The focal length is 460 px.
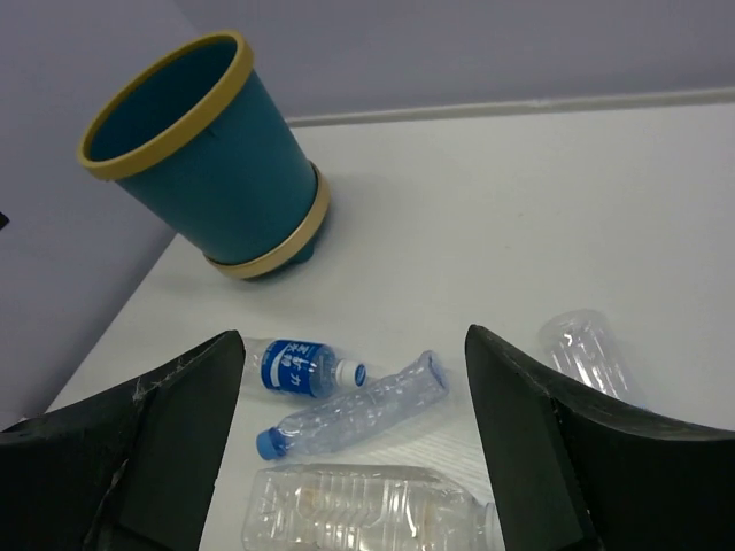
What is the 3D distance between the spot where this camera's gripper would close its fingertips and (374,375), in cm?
37.6

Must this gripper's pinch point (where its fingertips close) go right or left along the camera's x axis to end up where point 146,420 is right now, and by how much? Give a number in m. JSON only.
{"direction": "left", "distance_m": 0.037}

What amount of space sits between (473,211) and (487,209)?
0.060 ft

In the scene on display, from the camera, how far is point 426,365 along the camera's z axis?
1.505 feet

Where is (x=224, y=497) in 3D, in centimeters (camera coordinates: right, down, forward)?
(-16.3, 24.5, 50.5)

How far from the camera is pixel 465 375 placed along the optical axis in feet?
1.538

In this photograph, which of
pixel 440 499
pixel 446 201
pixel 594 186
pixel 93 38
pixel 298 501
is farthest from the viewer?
pixel 93 38

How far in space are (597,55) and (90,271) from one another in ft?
2.856

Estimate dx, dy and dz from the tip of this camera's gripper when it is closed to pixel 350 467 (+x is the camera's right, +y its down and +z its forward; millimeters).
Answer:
(-11, 148, 250)

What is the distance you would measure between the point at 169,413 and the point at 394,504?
0.314 metres

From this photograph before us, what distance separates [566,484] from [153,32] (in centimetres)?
97.9

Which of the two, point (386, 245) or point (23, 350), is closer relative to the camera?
point (386, 245)

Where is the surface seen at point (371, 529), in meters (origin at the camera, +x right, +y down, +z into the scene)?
(0.001, 0.197, 0.354)

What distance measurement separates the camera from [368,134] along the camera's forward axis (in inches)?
31.32

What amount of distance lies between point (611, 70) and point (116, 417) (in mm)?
696

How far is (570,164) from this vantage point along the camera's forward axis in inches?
22.52

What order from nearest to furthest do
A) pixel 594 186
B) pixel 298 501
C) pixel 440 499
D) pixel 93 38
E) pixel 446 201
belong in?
pixel 440 499 → pixel 298 501 → pixel 594 186 → pixel 446 201 → pixel 93 38

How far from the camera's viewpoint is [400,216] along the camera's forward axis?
645mm

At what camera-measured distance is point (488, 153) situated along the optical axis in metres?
0.644

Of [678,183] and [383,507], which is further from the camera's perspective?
[678,183]

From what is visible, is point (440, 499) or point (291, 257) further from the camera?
point (291, 257)

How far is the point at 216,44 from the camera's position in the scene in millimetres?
604

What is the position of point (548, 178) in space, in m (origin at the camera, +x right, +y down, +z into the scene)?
(0.226, -0.127, 0.573)

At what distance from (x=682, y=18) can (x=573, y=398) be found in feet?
2.010

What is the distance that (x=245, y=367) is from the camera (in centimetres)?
60.2

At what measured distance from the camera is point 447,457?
429mm

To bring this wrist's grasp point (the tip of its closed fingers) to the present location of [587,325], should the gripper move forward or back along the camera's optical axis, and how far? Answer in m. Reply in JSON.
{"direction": "forward", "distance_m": 0.257}
